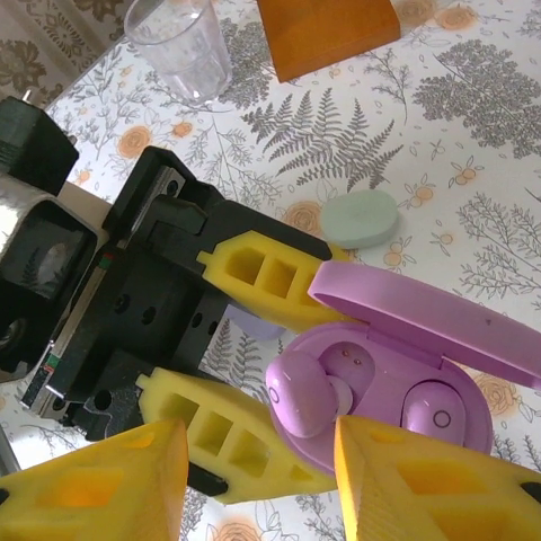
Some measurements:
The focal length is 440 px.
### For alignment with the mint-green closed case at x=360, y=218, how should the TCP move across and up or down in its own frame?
Right 0.080 m / down 0.034 m.

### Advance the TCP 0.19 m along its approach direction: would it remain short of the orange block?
Yep.

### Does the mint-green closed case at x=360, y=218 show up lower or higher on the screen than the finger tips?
Higher.

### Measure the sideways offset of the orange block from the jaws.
Right 0.071 m.

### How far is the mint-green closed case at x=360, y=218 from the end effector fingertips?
0.264 m.

